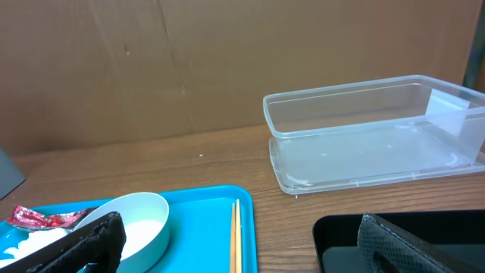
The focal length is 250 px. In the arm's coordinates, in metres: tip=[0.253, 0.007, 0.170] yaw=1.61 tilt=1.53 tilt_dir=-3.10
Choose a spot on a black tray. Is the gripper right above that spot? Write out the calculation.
Black tray: pixel (452, 230)
Spot straight below the gripper: below the image
Offset right in the image ≈ 0.200 m
Offset up in the image ≈ 0.115 m
Image right, in the arm's axes = (cos(yaw), sin(yaw)) = (cos(1.61), sin(1.61)) = (-0.039, 0.999)
Image up, in the arm's axes = (-sin(yaw), cos(yaw)) = (-0.999, -0.039)
Move = offset right · image right + offset up · image up = 0.200 · (-0.039, 0.999) + 0.115 · (-0.999, -0.039) = (-0.123, 0.195) m
Goal = tip + move = (0.253, 0.007) + (-0.123, 0.195) = (0.130, 0.202) m
Length of the move = √((-0.123)² + 0.195²) = 0.231 m
Lined up (within 0.02 m)? 0.231 ≥ 0.02, so no
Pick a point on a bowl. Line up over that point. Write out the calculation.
Bowl: pixel (142, 207)
Spot straight below the gripper: below the image
Offset right in the image ≈ -0.168 m
Offset up in the image ≈ 0.203 m
Image right, in the arm's axes = (cos(yaw), sin(yaw)) = (cos(1.61), sin(1.61)) = (-0.039, 0.999)
Image up, in the arm's axes = (-sin(yaw), cos(yaw)) = (-0.999, -0.039)
Move = offset right · image right + offset up · image up = -0.168 · (-0.039, 0.999) + 0.203 · (-0.999, -0.039) = (-0.196, -0.176) m
Goal = tip + move = (0.253, 0.007) + (-0.196, -0.176) = (0.057, -0.169) m
Length of the move = √((-0.196)² + (-0.176)²) = 0.263 m
Lined up to begin with (within 0.02 m)? 0.263 ≥ 0.02, so no
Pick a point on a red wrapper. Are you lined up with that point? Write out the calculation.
Red wrapper: pixel (27, 220)
Spot straight below the gripper: below the image
Offset right in the image ≈ -0.348 m
Offset up in the image ≈ 0.202 m
Image right, in the arm's axes = (cos(yaw), sin(yaw)) = (cos(1.61), sin(1.61)) = (-0.039, 0.999)
Image up, in the arm's axes = (-sin(yaw), cos(yaw)) = (-0.999, -0.039)
Move = offset right · image right + offset up · image up = -0.348 · (-0.039, 0.999) + 0.202 · (-0.999, -0.039) = (-0.188, -0.356) m
Goal = tip + move = (0.253, 0.007) + (-0.188, -0.356) = (0.065, -0.349) m
Length of the move = √((-0.188)² + (-0.356)²) = 0.403 m
Lined up (within 0.02 m)? 0.403 ≥ 0.02, so no
